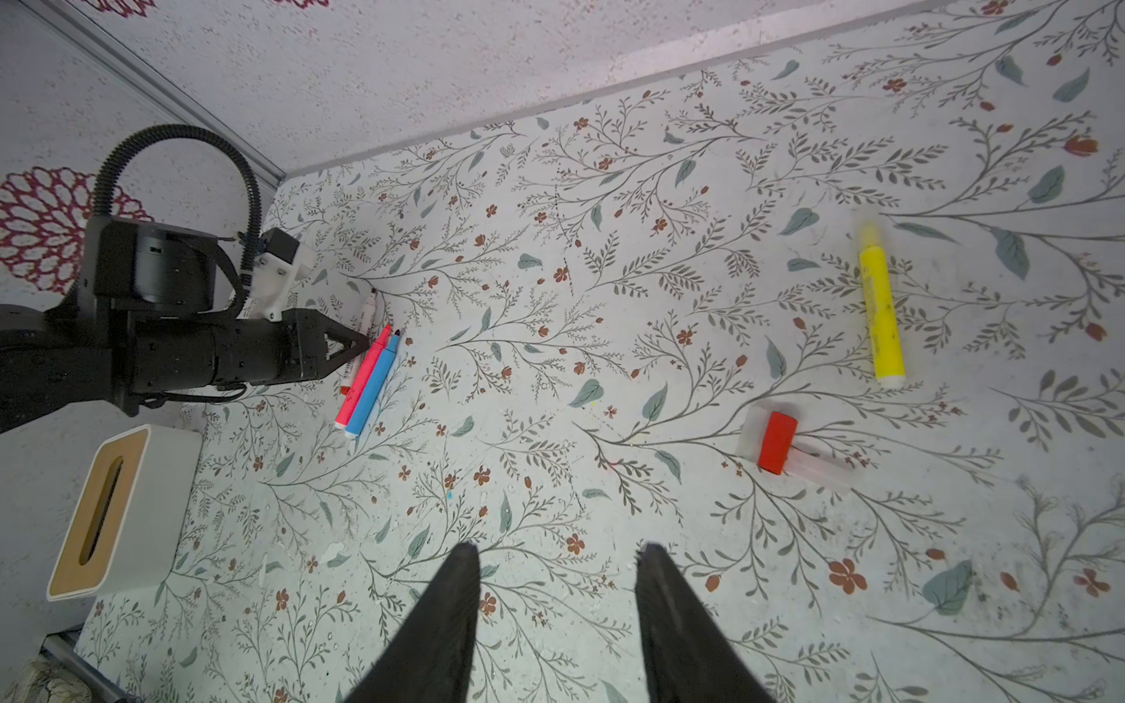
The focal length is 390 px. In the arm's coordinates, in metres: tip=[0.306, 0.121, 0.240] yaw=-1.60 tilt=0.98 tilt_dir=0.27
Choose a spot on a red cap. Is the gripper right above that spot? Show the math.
Red cap: at (778, 451)
Going straight down, the gripper lands at: (682, 548)
Offset right in the image ≈ 0.073 m
Offset up in the image ≈ 0.055 m
Image right, in the arm's axes = (cos(yaw), sin(yaw)) = (cos(-1.60), sin(-1.60)) = (-0.029, -1.000)
Image up, in the arm's axes = (-sin(yaw), cos(yaw)) = (1.000, -0.029)
Move = offset right * image right + offset up * image up = 0.073 * (-0.029, -1.000) + 0.055 * (1.000, -0.029) = (0.053, -0.075) m
New position = tip + move = (0.306, 0.121) + (0.053, -0.075) = (0.359, 0.046) m
Distance to move = sqrt(0.053^2 + (-0.075)^2) = 0.092 m
Lined up (within 0.02 m)? 0.092 >= 0.02, so no
